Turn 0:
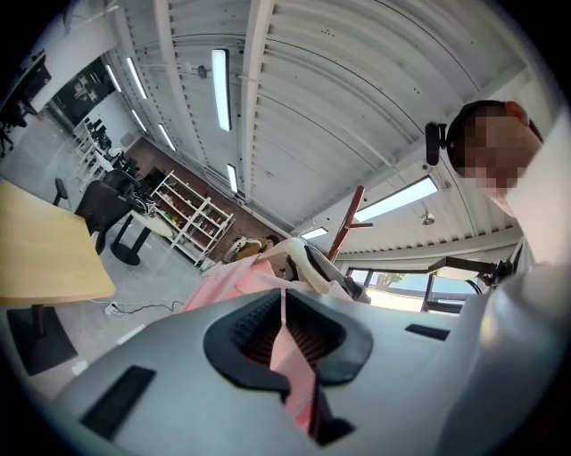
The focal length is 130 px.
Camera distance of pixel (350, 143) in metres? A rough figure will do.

1.4

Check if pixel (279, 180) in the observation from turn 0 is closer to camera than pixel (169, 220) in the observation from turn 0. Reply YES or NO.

YES

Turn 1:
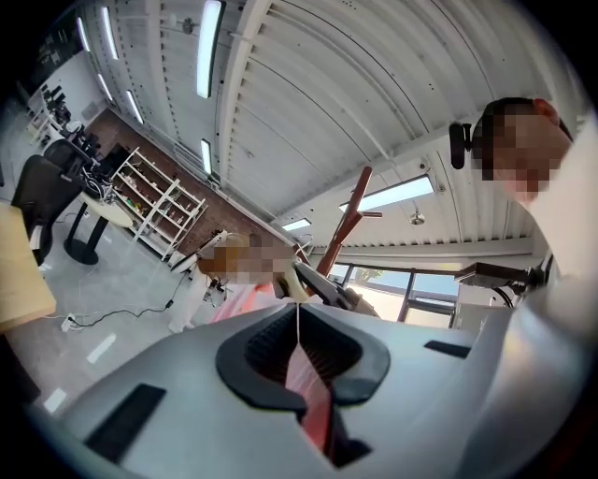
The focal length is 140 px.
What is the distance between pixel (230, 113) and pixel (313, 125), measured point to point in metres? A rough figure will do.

1.3

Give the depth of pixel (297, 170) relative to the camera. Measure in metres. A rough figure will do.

2.2

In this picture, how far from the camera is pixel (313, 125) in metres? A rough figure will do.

1.4

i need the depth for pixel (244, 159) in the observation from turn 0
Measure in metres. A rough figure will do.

2.6

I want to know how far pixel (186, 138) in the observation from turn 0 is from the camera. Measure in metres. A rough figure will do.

3.1

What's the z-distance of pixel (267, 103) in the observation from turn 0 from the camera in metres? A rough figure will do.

1.4

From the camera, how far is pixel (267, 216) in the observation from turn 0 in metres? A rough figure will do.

4.8

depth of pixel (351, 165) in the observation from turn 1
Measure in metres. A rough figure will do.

1.7

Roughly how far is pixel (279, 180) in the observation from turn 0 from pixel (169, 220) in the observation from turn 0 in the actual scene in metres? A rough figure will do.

3.6

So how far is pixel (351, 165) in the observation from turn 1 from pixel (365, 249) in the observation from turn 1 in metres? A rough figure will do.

2.3

